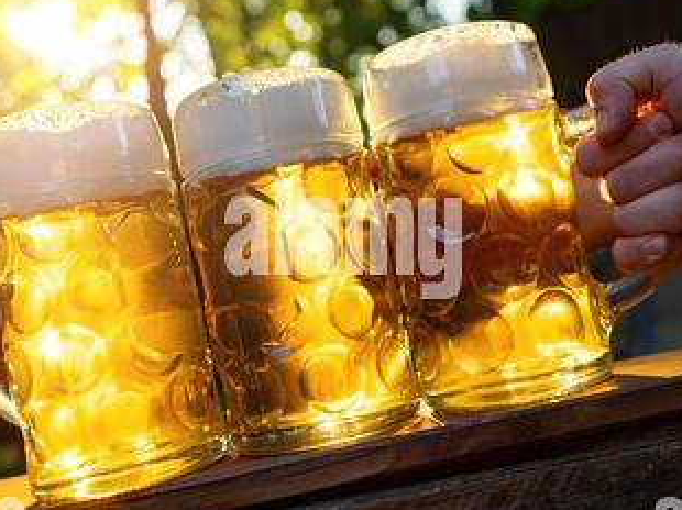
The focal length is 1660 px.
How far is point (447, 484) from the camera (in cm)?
76.6
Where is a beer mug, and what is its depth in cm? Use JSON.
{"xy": [93, 302], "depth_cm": 80.6}
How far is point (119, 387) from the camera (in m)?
0.806
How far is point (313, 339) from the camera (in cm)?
80.7
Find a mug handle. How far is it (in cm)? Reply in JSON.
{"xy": [632, 282], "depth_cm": 87.0}
